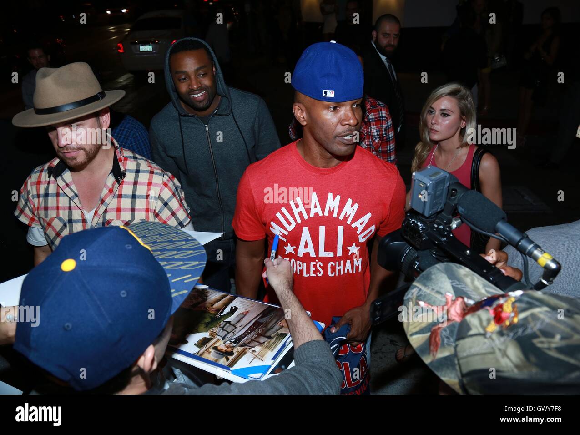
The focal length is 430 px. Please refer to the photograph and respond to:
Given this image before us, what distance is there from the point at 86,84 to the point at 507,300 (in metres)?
2.44

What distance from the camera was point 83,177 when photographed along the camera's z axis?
2.57m

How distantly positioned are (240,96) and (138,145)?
0.93 m

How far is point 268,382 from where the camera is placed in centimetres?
155

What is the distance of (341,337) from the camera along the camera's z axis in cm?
239

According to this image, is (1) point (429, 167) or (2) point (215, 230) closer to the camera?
(1) point (429, 167)

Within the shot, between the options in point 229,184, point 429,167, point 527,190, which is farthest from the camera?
point 527,190

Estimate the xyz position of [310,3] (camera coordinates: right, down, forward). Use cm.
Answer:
(76, -780, 1577)

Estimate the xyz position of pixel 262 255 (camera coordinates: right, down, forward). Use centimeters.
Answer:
(-17, 24, 270)

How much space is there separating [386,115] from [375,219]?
1.65 meters

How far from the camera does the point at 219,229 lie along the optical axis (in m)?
3.38

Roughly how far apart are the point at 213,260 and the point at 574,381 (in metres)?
2.67

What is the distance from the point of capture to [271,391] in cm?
151

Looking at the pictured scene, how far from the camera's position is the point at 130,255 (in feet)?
4.71

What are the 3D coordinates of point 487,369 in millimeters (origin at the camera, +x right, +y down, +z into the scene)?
(511, 394, 1122)

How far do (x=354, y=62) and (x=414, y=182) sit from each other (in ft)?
3.20

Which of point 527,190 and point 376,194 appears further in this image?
point 527,190

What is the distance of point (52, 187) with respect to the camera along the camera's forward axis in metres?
2.55

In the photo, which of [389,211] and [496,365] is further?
[389,211]

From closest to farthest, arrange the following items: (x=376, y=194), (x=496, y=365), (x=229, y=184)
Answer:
(x=496, y=365), (x=376, y=194), (x=229, y=184)

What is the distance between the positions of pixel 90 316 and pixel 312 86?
1611 mm

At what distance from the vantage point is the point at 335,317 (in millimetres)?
2661

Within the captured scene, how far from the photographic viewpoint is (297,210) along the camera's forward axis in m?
2.42
